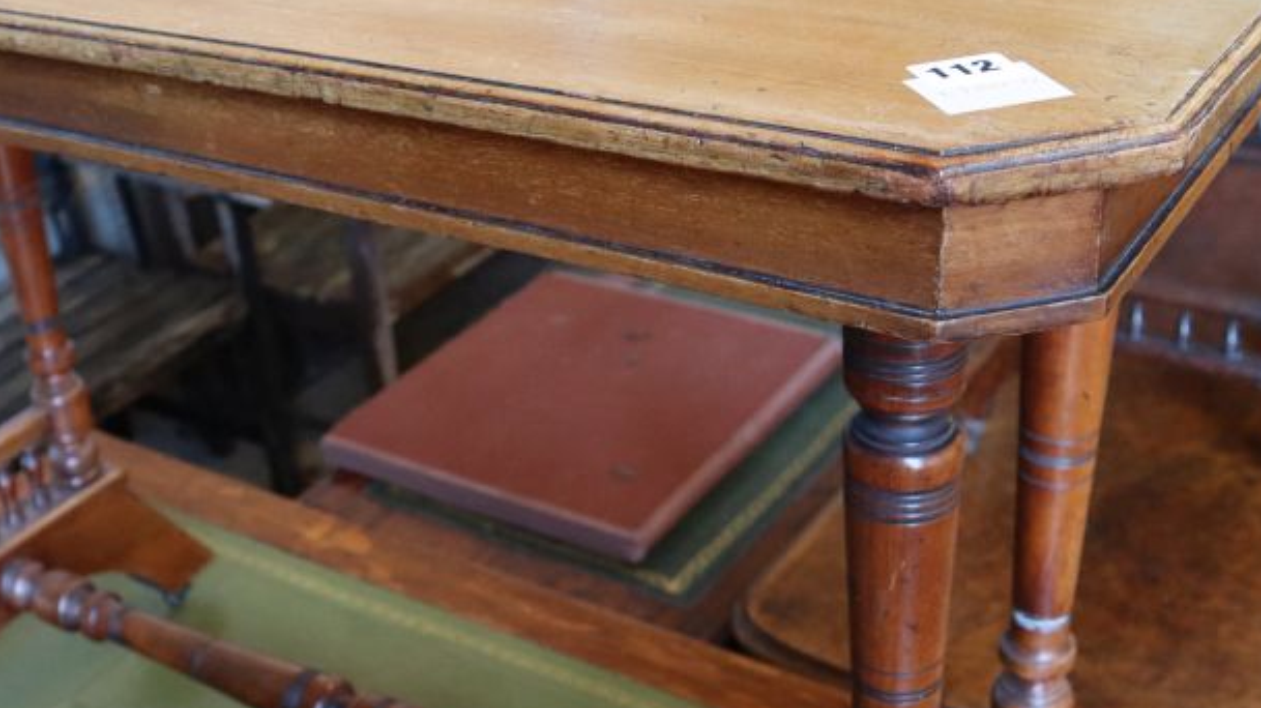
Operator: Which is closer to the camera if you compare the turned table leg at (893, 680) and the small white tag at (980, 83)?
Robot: small white tag
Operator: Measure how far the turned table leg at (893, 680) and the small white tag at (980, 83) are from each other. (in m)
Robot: 0.279
